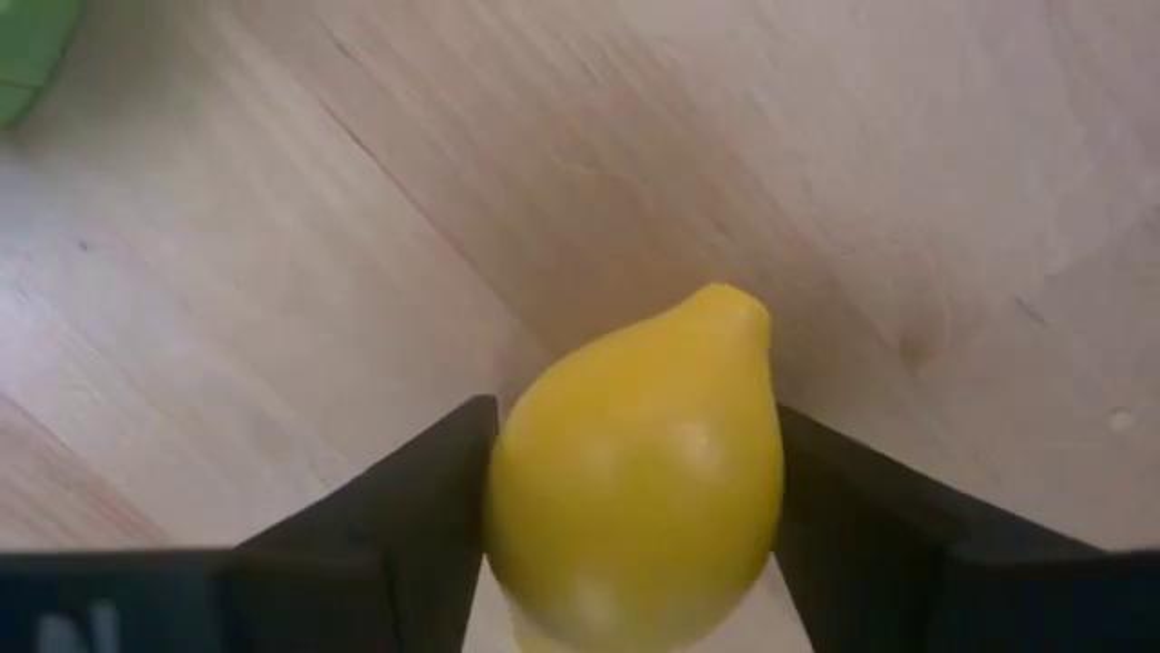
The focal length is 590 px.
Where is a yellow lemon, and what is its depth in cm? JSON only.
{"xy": [635, 477], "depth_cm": 7.8}
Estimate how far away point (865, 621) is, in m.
0.072
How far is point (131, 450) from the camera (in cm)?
12.3
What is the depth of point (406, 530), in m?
0.065
